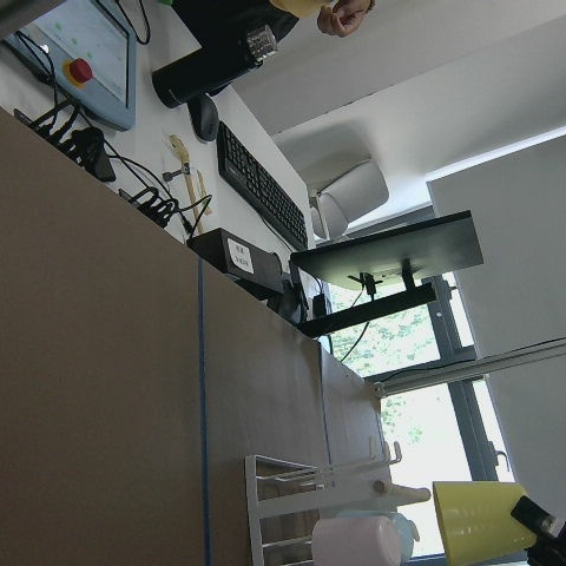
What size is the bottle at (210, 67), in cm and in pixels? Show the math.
Real size: about 23.1 cm
Edges: (157, 93), (274, 38)
Size in the image = sqrt((274 - 157)^2 + (93 - 38)^2) = 129 px
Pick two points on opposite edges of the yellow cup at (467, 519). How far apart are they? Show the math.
Real size: about 7.3 cm
Edges: (440, 526), (511, 510)
Size in the image = sqrt((511 - 440)^2 + (526 - 510)^2) = 73 px
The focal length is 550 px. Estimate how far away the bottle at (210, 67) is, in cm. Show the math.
Depth = focal length * real size / size in the image = 550 * 23.1 / 129 = 98.5 cm
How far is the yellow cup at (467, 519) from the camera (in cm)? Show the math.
Depth = focal length * real size / size in the image = 550 * 7.3 / 73 = 55.0 cm
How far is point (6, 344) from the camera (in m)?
0.41
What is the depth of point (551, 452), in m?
2.19
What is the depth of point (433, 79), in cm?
215.8
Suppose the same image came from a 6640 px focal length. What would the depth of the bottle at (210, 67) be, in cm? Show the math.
Depth = focal length * real size / size in the image = 6640 * 23.1 / 129 = 1189.0 cm
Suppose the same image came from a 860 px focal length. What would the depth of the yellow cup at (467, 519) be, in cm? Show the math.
Depth = focal length * real size / size in the image = 860 * 7.3 / 73 = 86.0 cm
